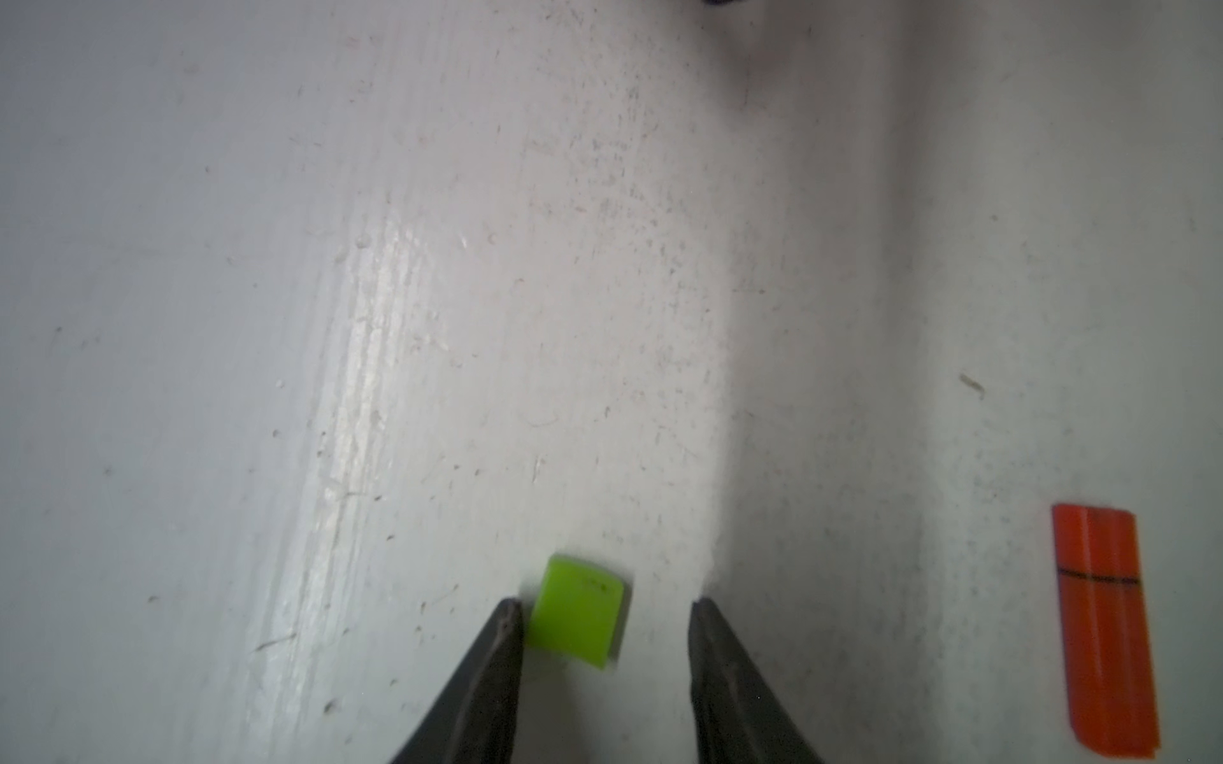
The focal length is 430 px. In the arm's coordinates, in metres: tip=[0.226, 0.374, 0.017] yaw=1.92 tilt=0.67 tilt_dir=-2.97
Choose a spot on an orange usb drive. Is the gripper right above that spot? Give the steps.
Orange usb drive: at (1110, 680)
Going straight down, the gripper lands at: (609, 622)
Offset right in the picture ≈ 0.126 m
Offset up in the picture ≈ -0.016 m
Picture right, in the arm's axes = (cos(yaw), sin(yaw)) = (cos(1.92), sin(1.92)) = (-0.342, 0.940)
Picture up, in the arm's axes = (-sin(yaw), cos(yaw)) = (-0.940, -0.342)
Move = offset right × picture right + offset up × picture up = 0.126 × (-0.342, 0.940) + (-0.016) × (-0.940, -0.342) = (-0.028, 0.124) m
Target = tip + move = (0.226, 0.374) + (-0.028, 0.124) = (0.198, 0.498) m
Length of the move = √((-0.028)² + 0.124²) = 0.127 m
Lined up (within 0.02 m)? 0.127 ≥ 0.02, so no
